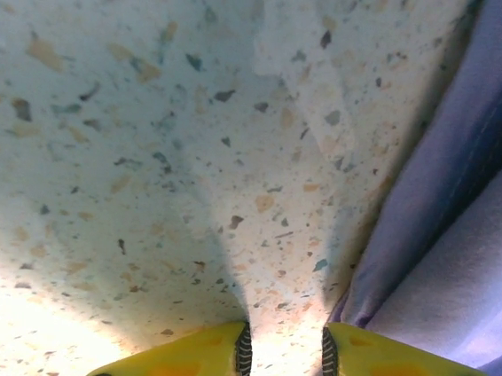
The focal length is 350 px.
| delta to the wrinkled purple cloth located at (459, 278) (gripper frame) | Right: 41 mm; up: 22 mm; back: 2 mm. |
